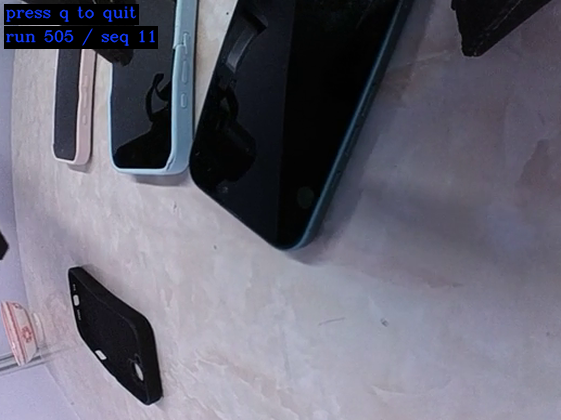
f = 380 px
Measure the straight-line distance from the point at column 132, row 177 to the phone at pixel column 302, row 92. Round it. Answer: Somewhere around 15cm.
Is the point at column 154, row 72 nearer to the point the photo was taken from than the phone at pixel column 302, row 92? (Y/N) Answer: N.
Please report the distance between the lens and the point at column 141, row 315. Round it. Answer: 25cm from the camera.
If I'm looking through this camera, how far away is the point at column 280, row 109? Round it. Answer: That's 14cm.
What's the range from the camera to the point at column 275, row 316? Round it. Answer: Around 16cm.
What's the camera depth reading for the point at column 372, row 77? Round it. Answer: Looks like 11cm.
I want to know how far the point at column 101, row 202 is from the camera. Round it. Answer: It's 27cm away.
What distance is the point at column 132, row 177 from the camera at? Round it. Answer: Estimated at 23cm.
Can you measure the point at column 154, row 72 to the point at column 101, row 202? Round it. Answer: About 13cm apart.
